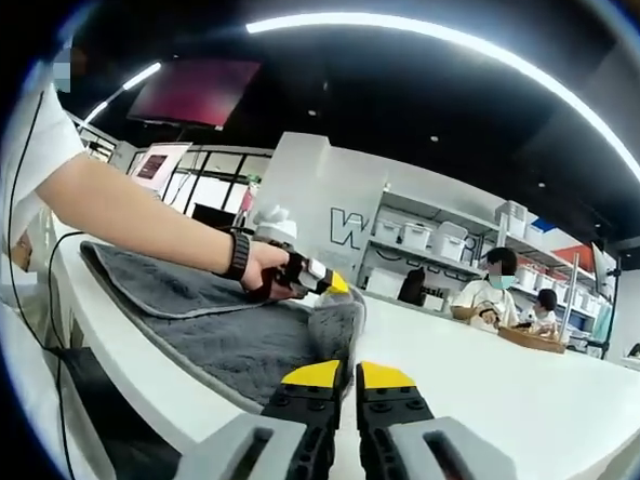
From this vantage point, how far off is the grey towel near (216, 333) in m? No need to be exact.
0.2 m
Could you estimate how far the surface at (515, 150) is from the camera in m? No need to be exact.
1.8 m
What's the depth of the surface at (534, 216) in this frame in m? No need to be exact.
2.5 m
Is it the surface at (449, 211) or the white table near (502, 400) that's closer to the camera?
the white table near (502, 400)
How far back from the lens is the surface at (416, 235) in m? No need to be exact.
2.2 m
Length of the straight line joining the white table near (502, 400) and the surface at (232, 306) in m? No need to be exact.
0.4 m
